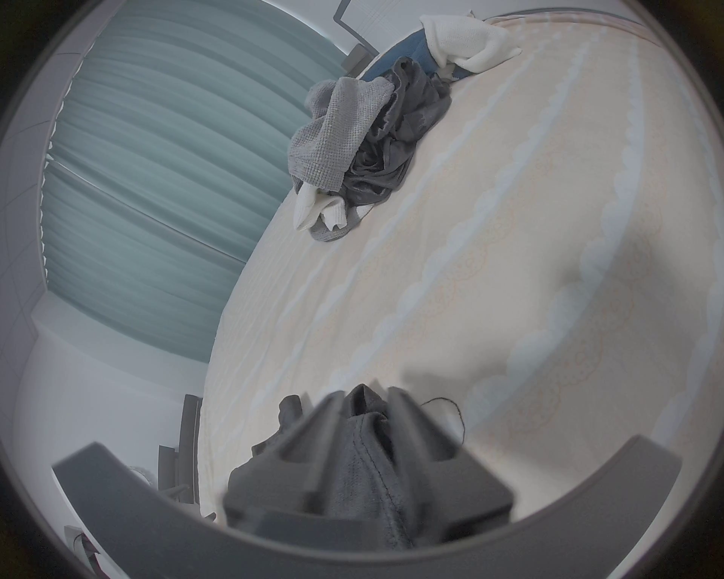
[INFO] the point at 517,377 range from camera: 7cm.
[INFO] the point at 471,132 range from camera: 14cm.
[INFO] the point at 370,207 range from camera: 22cm.
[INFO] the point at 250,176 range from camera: 112cm.
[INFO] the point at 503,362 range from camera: 8cm.
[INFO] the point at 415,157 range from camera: 20cm.
